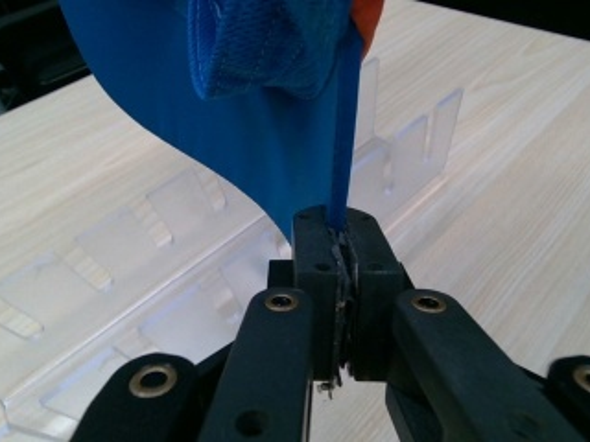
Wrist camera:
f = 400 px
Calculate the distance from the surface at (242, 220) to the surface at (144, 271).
7.0 centimeters
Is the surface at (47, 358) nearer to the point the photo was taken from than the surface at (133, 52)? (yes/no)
no
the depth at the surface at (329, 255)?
8.8 centimeters
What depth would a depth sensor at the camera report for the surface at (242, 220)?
26.6 centimeters
